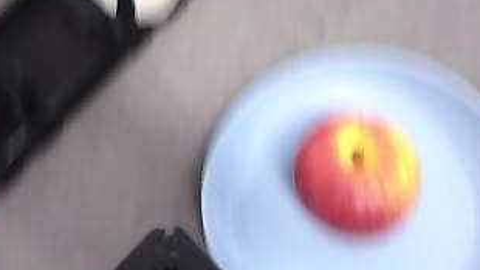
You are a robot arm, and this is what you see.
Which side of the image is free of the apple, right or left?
Left.

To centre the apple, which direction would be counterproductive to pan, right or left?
Left.

